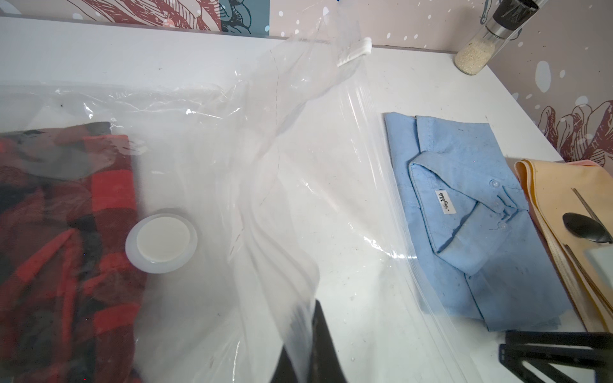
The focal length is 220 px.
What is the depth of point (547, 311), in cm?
25.3
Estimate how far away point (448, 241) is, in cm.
26.4
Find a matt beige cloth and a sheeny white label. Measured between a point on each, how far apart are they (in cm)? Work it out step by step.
Matt beige cloth: pixel (548, 180), depth ≈ 36.1 cm
Sheeny white label: pixel (448, 208), depth ≈ 28.6 cm
Difference across the image ≈ 22.2 cm
Depth difference = 36.1 - 28.6 = 7.5 cm
Straight-line distance = √(difference across the image² + depth difference²) = √(22.2² + 7.5²) = 23.4 cm
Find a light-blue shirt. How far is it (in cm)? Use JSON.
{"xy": [486, 265], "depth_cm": 26.2}
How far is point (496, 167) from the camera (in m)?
0.327
